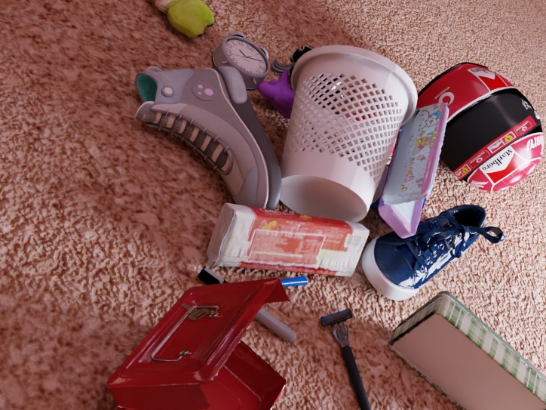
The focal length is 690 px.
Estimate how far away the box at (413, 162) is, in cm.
104.8
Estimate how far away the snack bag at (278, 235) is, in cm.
90.5
